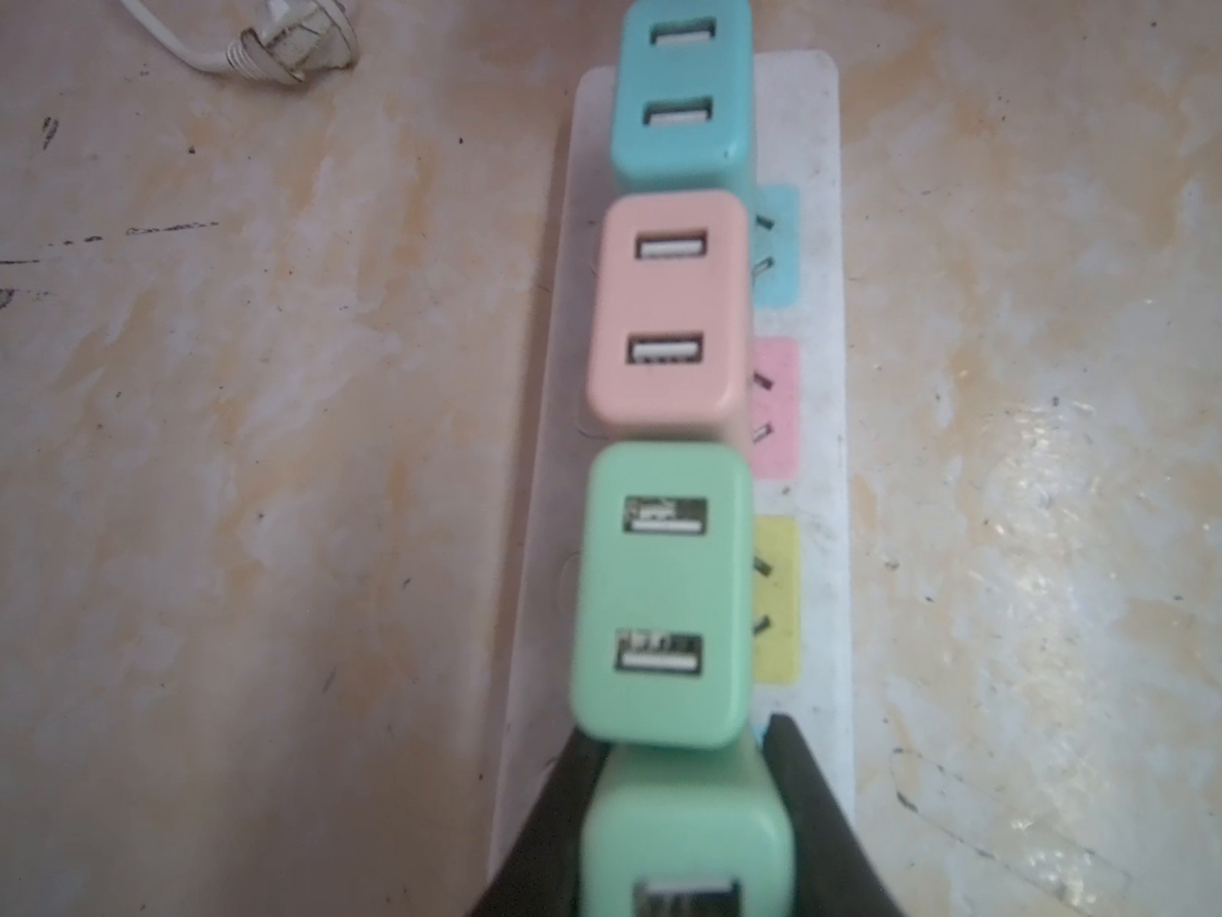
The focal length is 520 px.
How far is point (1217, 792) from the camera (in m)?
0.121
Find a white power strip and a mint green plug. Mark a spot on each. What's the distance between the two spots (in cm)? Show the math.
White power strip: pixel (819, 318), depth: about 13.0 cm
Mint green plug: pixel (687, 834), depth: about 6.1 cm
Gap across the image: about 8.1 cm
Depth gap = 13.0 - 6.1 = 6.9 cm
Straight-line distance = sqrt(gap across the image^2 + depth gap^2) = sqrt(8.1^2 + 6.9^2) = 10.6 cm
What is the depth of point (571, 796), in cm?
7.2
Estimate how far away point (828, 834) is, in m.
0.066
